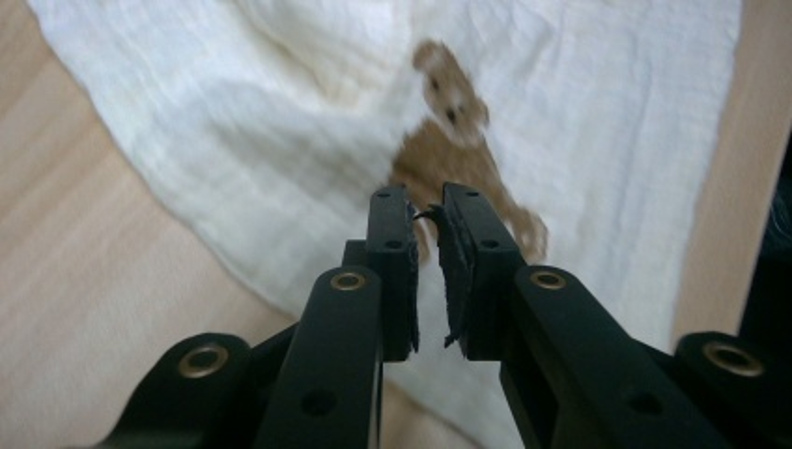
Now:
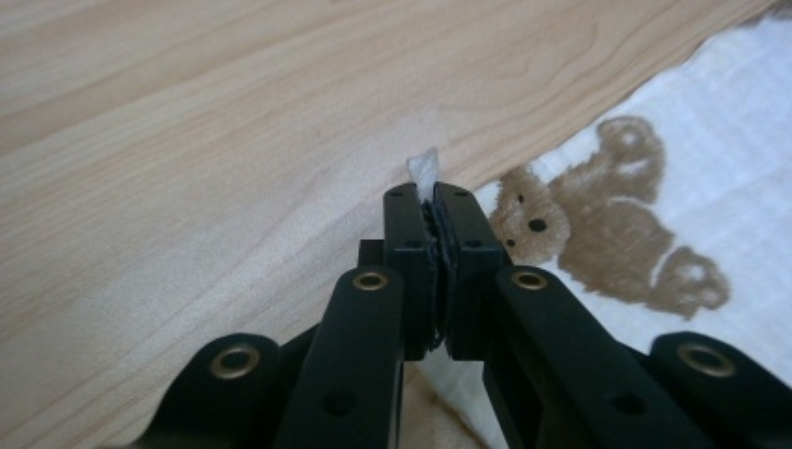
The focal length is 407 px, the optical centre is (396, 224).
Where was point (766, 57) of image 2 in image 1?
out of view
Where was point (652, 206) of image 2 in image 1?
out of view
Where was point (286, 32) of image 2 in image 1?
out of view
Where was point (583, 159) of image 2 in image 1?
out of view
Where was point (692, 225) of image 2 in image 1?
out of view
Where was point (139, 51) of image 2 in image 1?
out of view
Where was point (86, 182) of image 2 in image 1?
out of view
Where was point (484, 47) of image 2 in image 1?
out of view
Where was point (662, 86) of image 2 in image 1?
out of view
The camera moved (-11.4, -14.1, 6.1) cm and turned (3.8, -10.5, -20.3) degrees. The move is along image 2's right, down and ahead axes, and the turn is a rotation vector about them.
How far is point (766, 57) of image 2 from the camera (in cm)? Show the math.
In image 1: out of view, so can't triangulate
Depth: about 16.1 cm
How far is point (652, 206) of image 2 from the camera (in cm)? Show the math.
In image 1: out of view, so can't triangulate
Depth: about 13.1 cm
